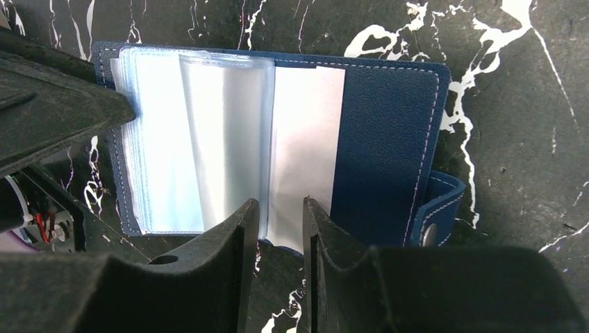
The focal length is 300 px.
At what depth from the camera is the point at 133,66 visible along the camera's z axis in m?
0.134

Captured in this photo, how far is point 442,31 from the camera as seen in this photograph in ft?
0.352

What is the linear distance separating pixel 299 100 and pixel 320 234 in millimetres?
64

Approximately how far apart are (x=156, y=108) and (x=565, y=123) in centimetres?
16.0

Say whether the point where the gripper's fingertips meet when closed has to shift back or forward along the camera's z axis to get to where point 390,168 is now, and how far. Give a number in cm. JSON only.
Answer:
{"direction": "back", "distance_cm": 2.5}

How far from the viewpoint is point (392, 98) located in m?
0.116

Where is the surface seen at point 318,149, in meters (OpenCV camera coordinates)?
(0.011, -0.009, 0.136)

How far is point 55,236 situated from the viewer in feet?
1.076

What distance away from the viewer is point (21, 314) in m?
0.029

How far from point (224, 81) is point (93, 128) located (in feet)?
0.204

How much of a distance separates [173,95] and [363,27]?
0.088m

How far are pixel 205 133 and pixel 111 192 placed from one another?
0.164 metres

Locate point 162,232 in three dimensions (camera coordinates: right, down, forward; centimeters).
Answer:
(-7.3, 3.5, 16.6)

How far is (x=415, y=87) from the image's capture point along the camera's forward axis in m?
0.111

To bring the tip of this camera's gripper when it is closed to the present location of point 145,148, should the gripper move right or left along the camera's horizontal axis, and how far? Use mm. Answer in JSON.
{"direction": "left", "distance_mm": 66}

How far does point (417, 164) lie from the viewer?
0.391ft

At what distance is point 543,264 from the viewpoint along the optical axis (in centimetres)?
3.3

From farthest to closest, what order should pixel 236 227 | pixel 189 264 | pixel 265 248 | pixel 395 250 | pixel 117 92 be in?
pixel 265 248
pixel 117 92
pixel 236 227
pixel 189 264
pixel 395 250

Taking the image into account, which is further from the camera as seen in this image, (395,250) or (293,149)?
(293,149)

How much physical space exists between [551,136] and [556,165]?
10 mm

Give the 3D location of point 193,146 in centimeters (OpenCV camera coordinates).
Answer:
(-4.8, -1.1, 14.3)

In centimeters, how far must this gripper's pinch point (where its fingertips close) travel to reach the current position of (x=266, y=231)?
2.4

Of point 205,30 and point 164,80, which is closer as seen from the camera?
point 164,80

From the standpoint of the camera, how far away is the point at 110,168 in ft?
0.794

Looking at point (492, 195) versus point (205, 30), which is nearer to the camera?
point (492, 195)

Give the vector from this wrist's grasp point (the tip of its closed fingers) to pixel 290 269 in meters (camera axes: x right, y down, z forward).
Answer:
(0.005, 0.041, 0.027)

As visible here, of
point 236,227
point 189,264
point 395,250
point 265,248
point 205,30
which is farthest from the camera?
point 265,248
